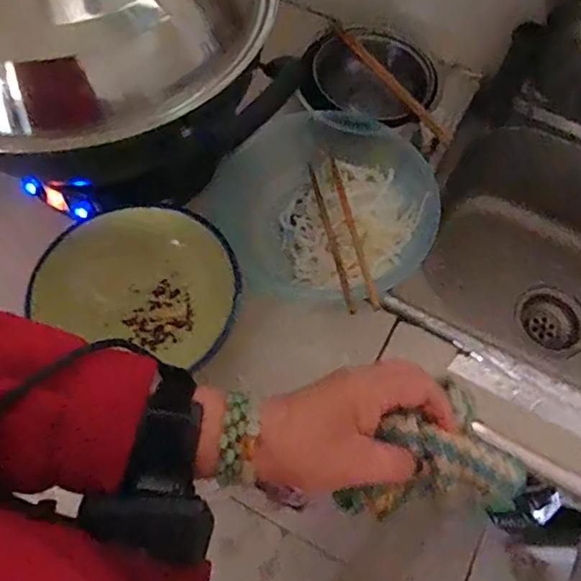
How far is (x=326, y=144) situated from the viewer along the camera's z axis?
62.3 cm

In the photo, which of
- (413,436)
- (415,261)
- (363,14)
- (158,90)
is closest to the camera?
(413,436)

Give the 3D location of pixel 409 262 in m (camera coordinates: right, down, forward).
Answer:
(0.119, -0.028, 0.533)

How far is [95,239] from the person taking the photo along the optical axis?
1.767 ft

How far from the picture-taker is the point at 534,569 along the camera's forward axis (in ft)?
3.585

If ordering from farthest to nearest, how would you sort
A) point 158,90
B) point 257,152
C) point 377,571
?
point 377,571 → point 257,152 → point 158,90

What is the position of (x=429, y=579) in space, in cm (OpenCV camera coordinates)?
(29.4, 60.9, 113.7)

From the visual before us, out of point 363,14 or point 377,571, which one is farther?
point 377,571

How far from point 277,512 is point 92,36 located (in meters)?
1.034

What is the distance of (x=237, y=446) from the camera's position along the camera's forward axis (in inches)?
11.75

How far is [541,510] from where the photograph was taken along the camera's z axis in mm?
994

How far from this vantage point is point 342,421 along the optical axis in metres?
0.307

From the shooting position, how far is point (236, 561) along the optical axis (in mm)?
1156

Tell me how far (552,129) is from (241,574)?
1.035m

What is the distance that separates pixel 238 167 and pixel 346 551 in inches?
35.55

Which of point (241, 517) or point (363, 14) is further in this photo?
point (241, 517)

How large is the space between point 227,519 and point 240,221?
0.779 meters

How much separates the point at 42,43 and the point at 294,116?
0.940 ft

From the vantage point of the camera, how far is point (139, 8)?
405 millimetres

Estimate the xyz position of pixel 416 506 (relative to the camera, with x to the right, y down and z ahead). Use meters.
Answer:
(0.272, 0.466, 1.161)

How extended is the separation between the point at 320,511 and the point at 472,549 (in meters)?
0.334

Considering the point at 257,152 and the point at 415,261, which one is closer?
the point at 415,261

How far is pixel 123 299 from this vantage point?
1.847ft
